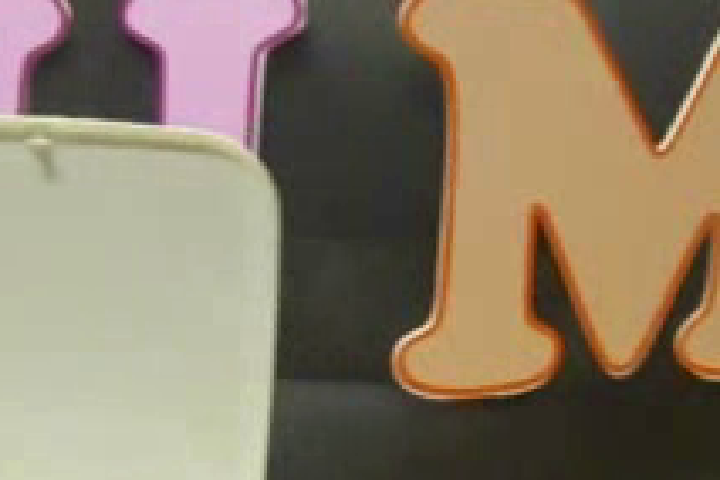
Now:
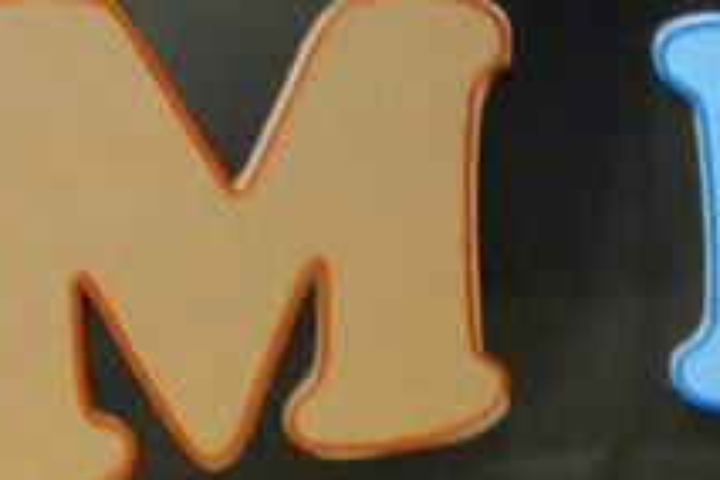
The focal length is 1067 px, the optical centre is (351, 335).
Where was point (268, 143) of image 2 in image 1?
[684, 118]
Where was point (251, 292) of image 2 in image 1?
[663, 236]
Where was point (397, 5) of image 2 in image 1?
out of view
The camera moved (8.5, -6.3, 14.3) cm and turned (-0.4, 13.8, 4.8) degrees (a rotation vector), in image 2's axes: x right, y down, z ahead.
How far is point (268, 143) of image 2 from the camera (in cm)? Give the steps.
Match in image 1: (684, 118)
Lens distortion: too large to triangulate
Estimated depth ≈ 54.0 cm
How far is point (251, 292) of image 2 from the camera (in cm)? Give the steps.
Match in image 1: (663, 236)
Lens distortion: too large to triangulate
Estimated depth ≈ 55.1 cm
